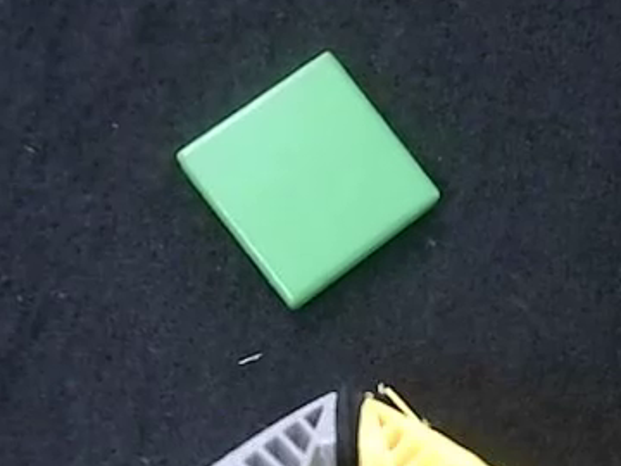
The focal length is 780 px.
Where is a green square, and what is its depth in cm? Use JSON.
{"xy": [309, 176], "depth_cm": 14.4}
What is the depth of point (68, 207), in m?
0.146
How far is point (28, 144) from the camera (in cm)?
14.6
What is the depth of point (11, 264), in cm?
14.4
